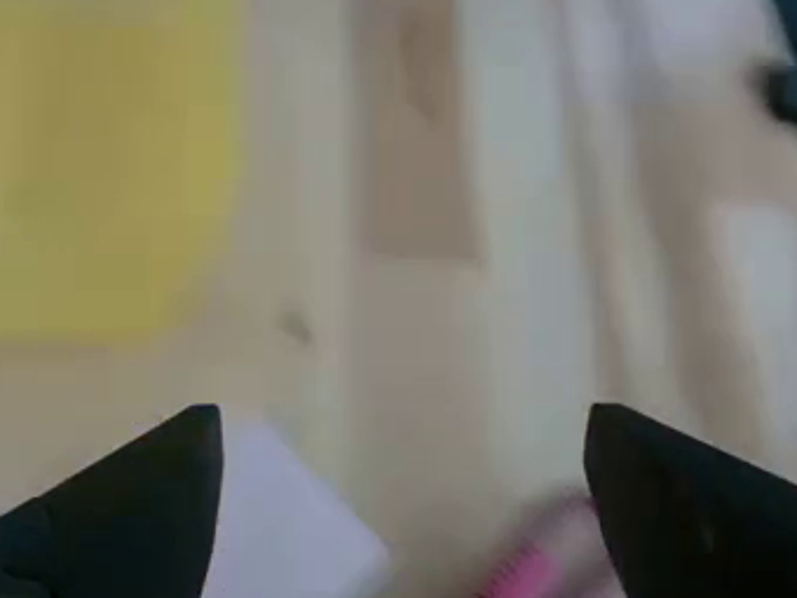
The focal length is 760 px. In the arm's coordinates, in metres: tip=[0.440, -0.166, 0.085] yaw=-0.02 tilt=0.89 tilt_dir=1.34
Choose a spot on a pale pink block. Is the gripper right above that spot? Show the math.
Pale pink block: pixel (270, 578)
Going straight down, the gripper lands at: (310, 547)
Offset right in the picture ≈ -0.008 m
Offset up in the picture ≈ -0.006 m
Picture right, in the arm's axes = (cos(yaw), sin(yaw)) = (cos(-0.02), sin(-0.02)) = (1.000, -0.020)
Picture up, in the arm's axes = (-sin(yaw), cos(yaw)) = (0.020, 1.000)
Move = offset right × picture right + offset up × picture up = -0.008 × (1.000, -0.020) + (-0.006) × (0.020, 1.000) = (-0.008, -0.006) m
Goal = tip + move = (0.440, -0.166) + (-0.008, -0.006) = (0.432, -0.172) m
Length of the move = √((-0.008)² + (-0.006)²) = 0.010 m
Lined up (within 0.02 m)? 0.010 < 0.02, so yes
